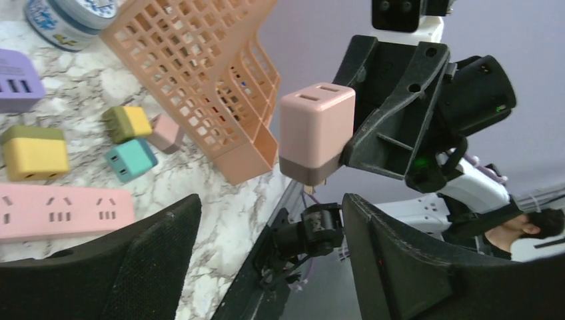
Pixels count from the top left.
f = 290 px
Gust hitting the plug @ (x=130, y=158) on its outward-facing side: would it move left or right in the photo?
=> Right
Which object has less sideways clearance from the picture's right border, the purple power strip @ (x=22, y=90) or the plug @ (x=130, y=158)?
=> The plug
